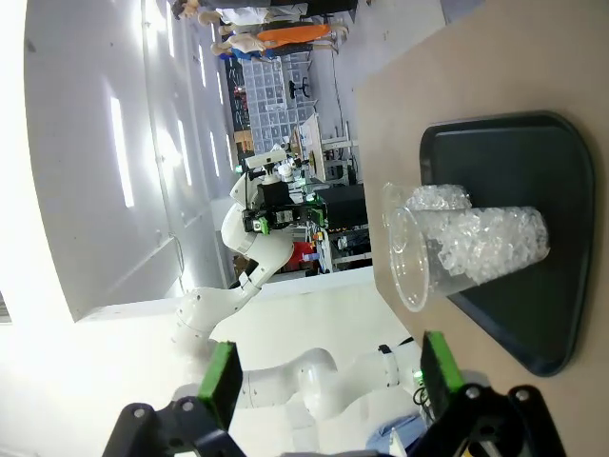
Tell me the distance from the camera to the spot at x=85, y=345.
113.8 centimeters
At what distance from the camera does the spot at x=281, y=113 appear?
581.9 centimeters
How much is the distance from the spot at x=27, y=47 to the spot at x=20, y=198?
107.8 centimeters
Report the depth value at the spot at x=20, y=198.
151.5 centimeters
